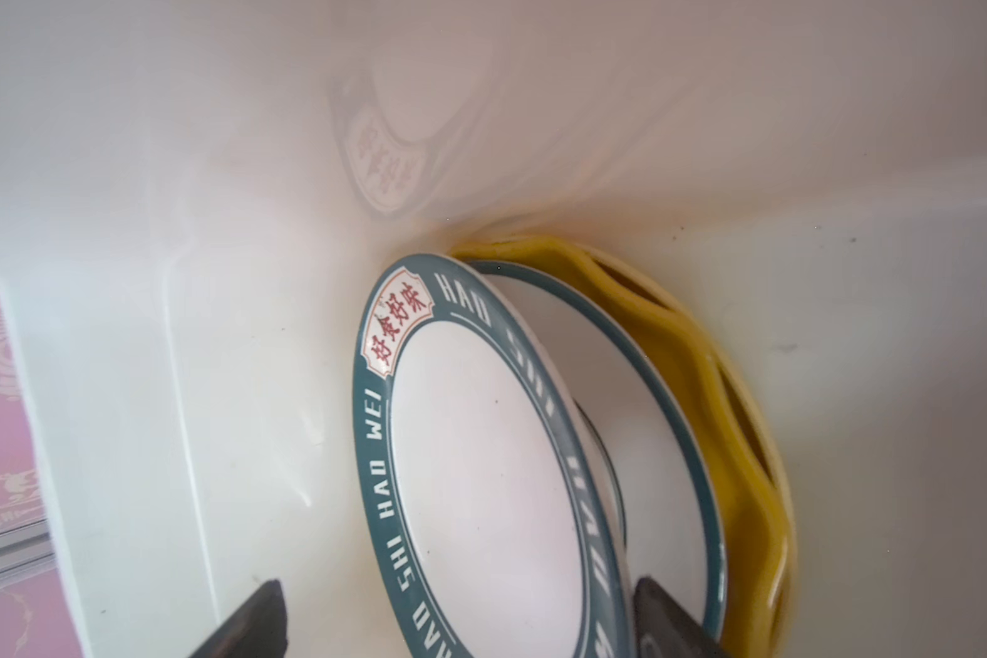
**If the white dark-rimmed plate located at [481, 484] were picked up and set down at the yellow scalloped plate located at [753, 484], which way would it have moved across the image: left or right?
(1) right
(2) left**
1

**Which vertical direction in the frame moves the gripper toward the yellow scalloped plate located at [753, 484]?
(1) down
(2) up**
2

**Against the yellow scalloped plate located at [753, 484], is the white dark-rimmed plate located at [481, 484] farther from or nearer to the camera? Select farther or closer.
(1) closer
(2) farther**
2

